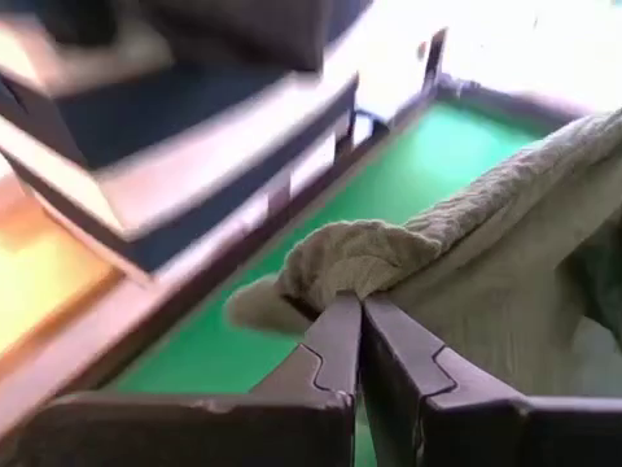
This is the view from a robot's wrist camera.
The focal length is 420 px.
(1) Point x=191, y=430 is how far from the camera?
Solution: 3.5 centimeters.
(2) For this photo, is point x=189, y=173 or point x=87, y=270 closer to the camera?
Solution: Point x=189, y=173.
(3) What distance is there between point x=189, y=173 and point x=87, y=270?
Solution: 18.6 centimeters.
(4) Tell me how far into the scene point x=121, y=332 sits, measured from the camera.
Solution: 38.4 centimeters.
